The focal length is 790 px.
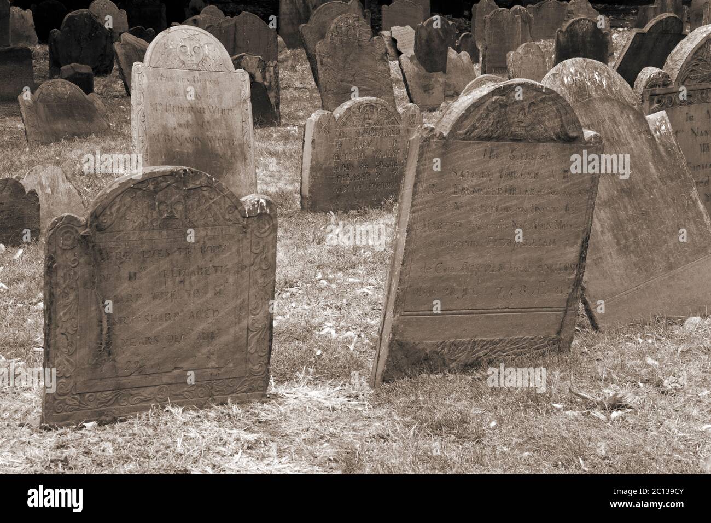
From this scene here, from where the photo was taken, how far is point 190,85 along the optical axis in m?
8.09

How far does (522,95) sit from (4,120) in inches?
406

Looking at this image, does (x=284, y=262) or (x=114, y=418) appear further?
(x=284, y=262)

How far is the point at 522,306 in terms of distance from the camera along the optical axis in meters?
5.13

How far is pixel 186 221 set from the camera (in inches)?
167

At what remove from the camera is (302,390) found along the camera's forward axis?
15.8ft

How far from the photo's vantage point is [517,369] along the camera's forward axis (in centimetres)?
502

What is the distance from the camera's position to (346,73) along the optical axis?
1222 cm

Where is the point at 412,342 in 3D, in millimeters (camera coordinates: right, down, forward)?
(357, 504, 4906)

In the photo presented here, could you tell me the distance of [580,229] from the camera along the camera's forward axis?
5145 mm

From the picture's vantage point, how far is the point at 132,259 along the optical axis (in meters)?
4.18

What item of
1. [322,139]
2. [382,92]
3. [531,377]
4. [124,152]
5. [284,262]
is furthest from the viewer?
[382,92]

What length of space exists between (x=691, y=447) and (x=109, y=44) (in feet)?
48.1

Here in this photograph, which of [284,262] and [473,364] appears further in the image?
[284,262]

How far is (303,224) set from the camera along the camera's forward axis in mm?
8523

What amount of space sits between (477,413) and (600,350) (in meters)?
1.32

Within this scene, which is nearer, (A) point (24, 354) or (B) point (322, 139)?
(A) point (24, 354)

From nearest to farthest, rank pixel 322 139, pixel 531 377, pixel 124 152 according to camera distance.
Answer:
pixel 531 377 → pixel 322 139 → pixel 124 152

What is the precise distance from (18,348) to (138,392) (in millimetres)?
1536

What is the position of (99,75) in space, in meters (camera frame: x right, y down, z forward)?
(-5.20, -3.79, 15.99)

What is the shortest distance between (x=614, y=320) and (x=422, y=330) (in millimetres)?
1653

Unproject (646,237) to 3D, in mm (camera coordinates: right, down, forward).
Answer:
(2162, -177, 5832)

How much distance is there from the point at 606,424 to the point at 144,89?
18.6ft
